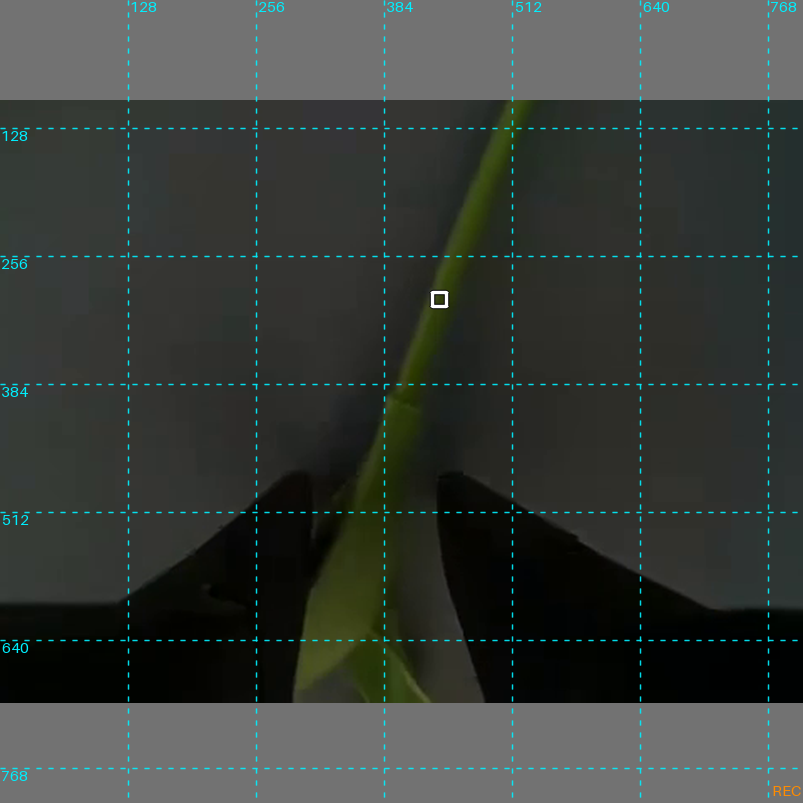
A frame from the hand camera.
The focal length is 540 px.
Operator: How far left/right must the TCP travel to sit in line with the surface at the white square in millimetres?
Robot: 11 mm right
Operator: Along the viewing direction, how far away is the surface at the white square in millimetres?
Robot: 106 mm
